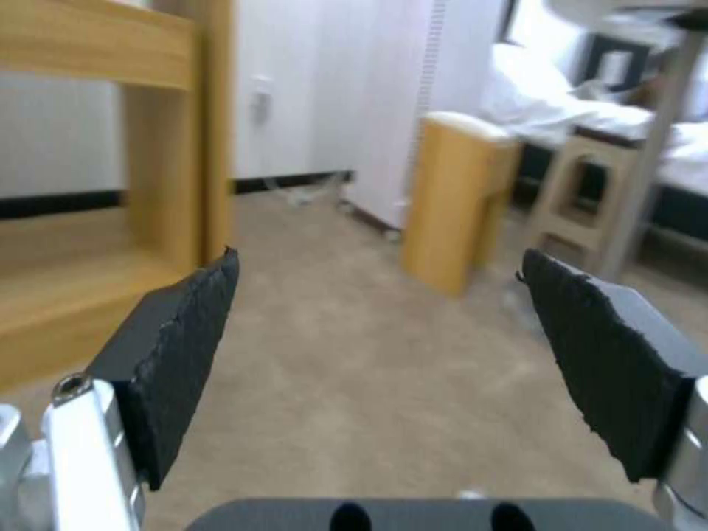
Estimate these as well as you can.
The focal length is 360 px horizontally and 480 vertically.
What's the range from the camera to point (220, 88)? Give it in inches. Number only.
27.5

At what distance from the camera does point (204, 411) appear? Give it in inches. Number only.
26.0

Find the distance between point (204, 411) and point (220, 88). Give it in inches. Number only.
18.3

